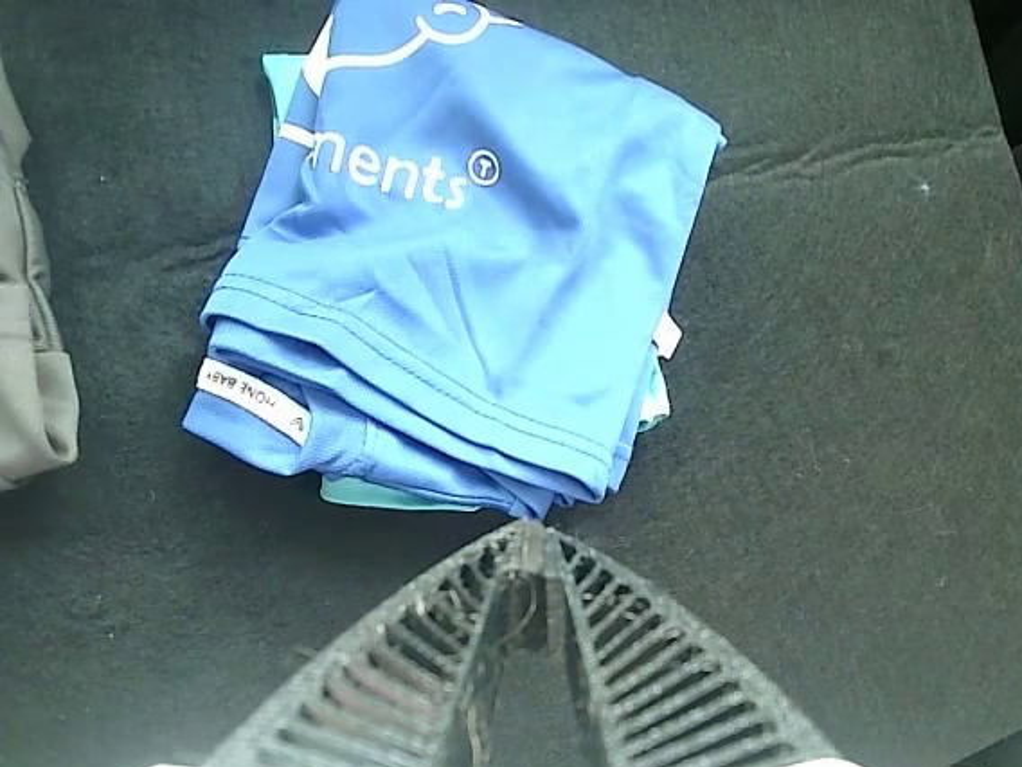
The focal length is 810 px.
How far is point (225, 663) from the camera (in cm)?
29.7
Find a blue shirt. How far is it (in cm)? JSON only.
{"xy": [468, 272], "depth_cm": 30.1}
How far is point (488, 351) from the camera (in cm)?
30.1
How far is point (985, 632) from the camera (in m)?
0.422
